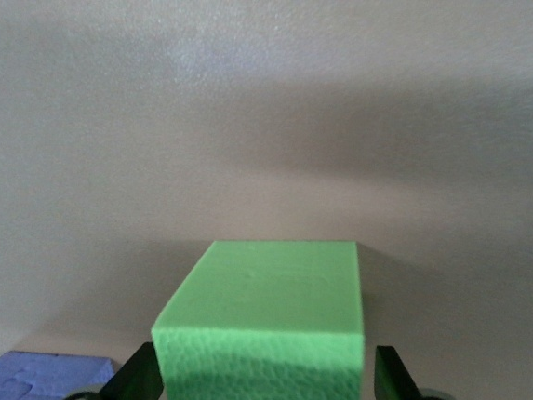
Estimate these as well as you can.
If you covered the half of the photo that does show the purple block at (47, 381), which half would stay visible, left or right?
Right

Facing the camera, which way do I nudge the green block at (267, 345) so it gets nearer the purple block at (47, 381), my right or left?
Right

